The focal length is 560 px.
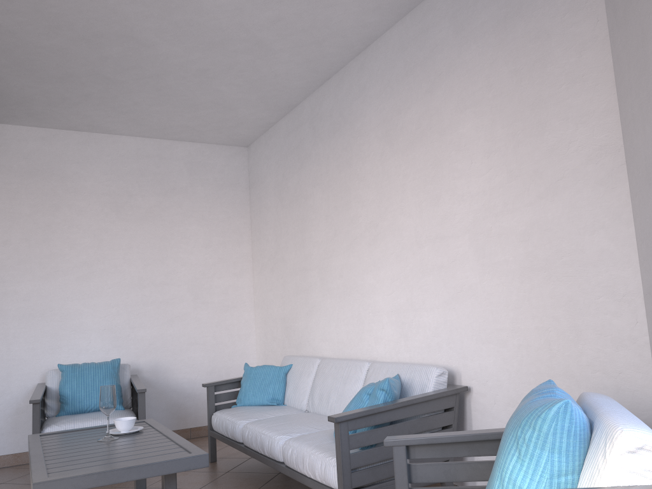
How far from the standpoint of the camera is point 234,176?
5901 millimetres

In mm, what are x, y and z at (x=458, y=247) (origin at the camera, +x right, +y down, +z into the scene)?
(728, 16, 3098)

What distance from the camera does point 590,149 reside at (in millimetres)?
2385

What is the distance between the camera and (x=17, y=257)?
485 cm

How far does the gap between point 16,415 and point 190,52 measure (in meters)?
3.29

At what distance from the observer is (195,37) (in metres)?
3.66

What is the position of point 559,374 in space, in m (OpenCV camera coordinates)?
(1.04, 0.58, 2.51)

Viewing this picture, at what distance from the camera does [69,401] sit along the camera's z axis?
14.6 feet

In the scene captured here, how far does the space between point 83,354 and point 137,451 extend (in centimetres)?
258

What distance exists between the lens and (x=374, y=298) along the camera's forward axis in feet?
12.6

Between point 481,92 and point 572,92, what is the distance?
1.88ft

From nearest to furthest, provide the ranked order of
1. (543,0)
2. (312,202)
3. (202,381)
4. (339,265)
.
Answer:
(543,0)
(339,265)
(312,202)
(202,381)

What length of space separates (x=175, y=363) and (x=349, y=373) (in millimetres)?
2329

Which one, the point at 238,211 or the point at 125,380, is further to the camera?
the point at 238,211

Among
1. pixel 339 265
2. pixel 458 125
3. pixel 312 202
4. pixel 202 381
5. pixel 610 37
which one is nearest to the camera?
pixel 610 37

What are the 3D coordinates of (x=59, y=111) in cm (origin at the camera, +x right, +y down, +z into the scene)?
(-224, -112, 475)

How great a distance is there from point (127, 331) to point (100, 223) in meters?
1.02

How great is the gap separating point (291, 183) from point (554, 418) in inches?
152

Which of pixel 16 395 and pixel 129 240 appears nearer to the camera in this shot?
pixel 16 395

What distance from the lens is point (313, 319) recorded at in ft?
15.2

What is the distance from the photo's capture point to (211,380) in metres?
5.49

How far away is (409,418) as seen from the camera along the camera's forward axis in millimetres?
2972

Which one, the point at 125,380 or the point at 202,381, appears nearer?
the point at 125,380
